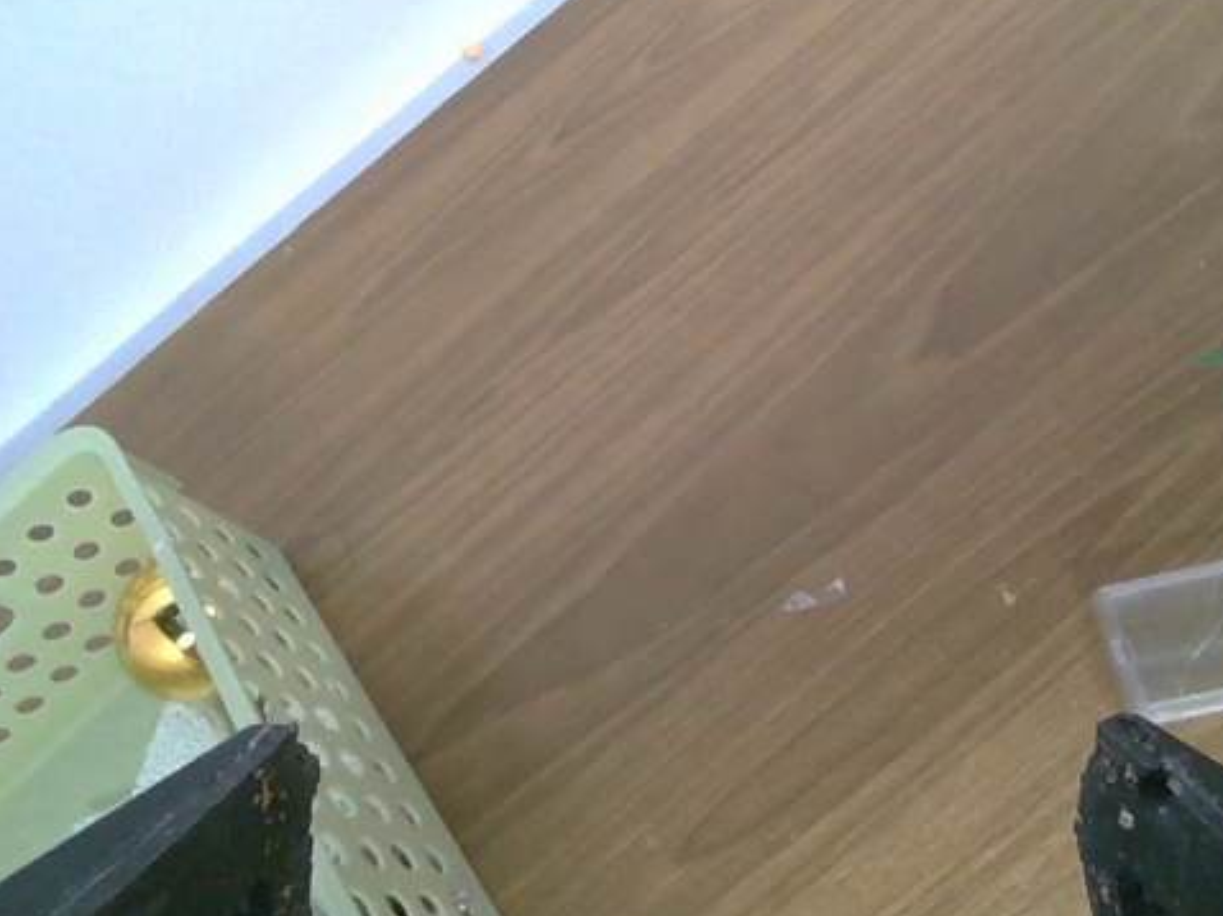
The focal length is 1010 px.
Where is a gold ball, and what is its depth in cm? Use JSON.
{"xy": [157, 651], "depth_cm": 29.5}
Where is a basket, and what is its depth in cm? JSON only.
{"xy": [26, 745], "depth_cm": 33.0}
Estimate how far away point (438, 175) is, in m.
0.40
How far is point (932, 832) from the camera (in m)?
0.25
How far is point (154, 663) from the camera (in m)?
0.29
